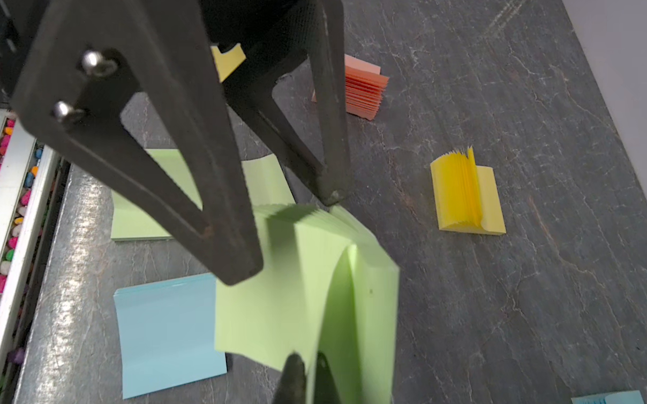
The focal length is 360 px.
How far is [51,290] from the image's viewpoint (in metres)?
0.29

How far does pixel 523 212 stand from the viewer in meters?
0.45

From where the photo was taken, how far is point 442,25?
523mm

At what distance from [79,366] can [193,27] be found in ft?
0.98

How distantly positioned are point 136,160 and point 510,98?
532mm

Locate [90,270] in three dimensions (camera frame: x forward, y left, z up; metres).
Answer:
(0.299, 0.199, -0.053)

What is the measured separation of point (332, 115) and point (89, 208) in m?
0.29

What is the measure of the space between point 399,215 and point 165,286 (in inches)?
9.56

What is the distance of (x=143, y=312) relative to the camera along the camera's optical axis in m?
0.28

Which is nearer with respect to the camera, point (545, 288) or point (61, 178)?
point (61, 178)

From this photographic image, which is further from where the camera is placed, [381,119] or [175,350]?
[381,119]

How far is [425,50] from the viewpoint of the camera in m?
0.50

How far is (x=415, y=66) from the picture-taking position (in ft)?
1.58

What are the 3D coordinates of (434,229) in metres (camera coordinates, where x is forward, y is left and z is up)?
(0.407, -0.120, -0.026)

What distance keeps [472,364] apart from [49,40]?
40.0cm

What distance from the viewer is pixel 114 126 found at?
0.10m

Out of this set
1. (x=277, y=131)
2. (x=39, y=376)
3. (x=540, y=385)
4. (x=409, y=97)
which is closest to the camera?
(x=277, y=131)

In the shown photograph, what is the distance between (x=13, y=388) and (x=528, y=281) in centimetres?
48.6

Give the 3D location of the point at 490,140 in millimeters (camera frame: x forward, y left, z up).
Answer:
(474, -214, 76)

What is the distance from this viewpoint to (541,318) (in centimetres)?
40.9

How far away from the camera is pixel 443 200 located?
1.332 feet

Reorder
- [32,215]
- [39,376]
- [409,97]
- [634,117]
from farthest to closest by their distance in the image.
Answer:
[634,117], [409,97], [32,215], [39,376]

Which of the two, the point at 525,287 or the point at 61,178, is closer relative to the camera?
the point at 61,178
